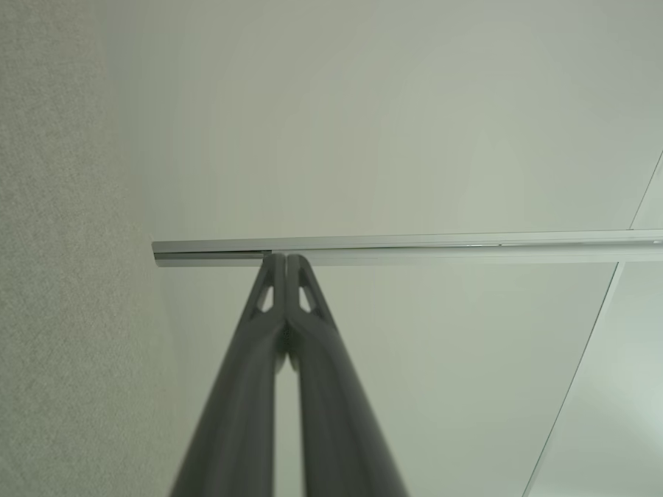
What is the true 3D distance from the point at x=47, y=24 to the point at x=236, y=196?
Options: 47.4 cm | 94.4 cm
47.4 cm
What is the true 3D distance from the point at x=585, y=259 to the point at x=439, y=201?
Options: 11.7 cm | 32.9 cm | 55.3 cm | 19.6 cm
32.9 cm
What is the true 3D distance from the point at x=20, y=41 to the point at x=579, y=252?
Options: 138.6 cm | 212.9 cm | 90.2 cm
90.2 cm
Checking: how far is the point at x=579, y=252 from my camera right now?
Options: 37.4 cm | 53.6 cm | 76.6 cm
76.6 cm
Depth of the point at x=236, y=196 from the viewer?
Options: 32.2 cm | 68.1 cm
68.1 cm
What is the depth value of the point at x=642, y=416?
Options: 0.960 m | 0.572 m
0.960 m
